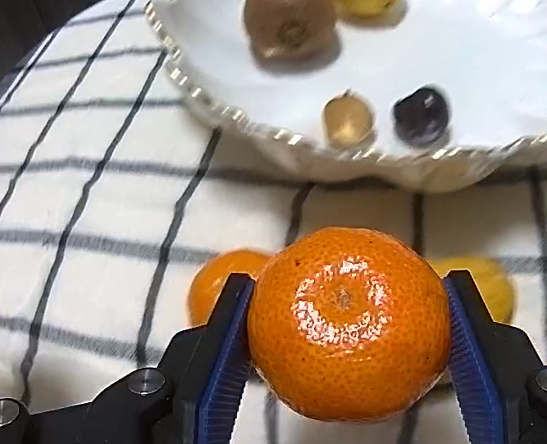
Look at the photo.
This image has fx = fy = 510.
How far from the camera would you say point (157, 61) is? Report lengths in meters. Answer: 0.337
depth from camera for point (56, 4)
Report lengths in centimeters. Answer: 103.4
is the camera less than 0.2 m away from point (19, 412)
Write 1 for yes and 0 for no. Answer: 1
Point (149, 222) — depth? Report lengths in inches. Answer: 10.2
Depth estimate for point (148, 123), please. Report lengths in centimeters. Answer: 30.3
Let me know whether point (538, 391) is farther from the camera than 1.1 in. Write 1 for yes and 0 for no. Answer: 1
